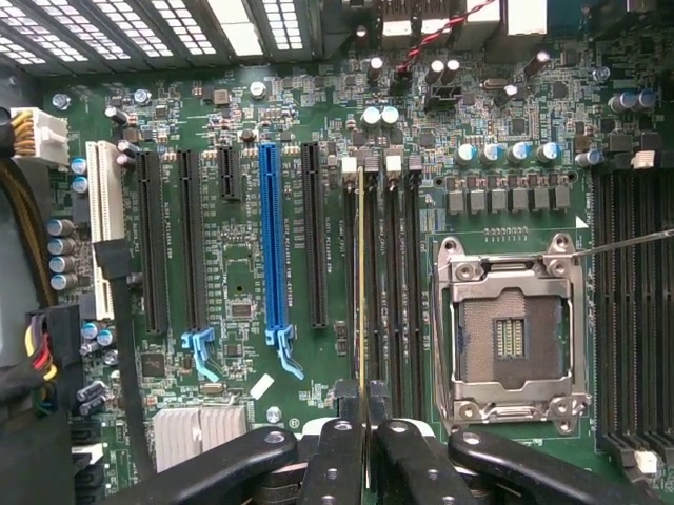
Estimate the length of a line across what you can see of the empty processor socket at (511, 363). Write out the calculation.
Physical size ≈ 8.4 cm
Endpoints: (508, 255), (513, 422)
Size in pixels = √((513 - 508)² + (422 - 255)²) = 167 px
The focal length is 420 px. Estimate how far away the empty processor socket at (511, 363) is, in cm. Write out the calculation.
Depth = focal length · physical size / size in pixels = 420 · 8.4 / 167 = 21.1 cm
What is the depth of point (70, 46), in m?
0.181
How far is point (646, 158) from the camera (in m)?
0.186
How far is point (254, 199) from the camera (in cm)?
20.9
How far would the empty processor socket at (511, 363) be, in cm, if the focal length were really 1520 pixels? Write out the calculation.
Depth = focal length · physical size / size in pixels = 1520 · 8.4 / 167 = 76.5 cm
